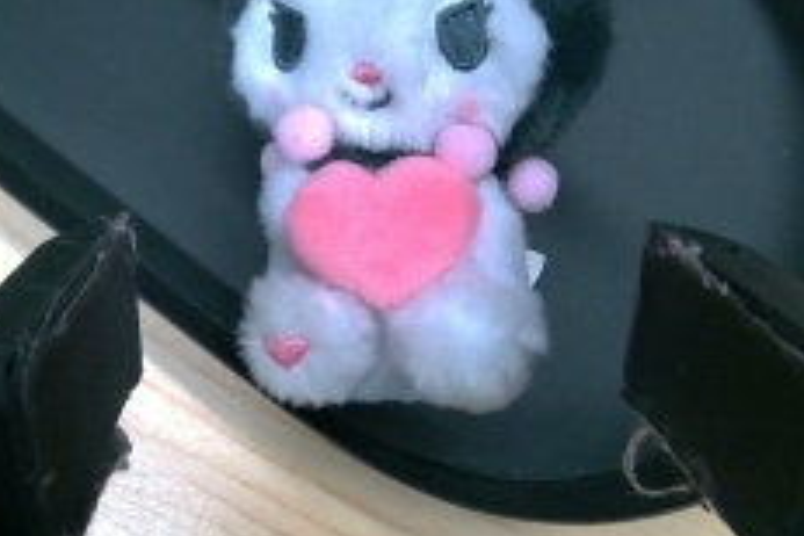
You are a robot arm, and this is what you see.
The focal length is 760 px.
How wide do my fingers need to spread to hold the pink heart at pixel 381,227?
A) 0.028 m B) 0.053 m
A
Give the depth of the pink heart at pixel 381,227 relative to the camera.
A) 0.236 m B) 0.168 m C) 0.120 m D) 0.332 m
C
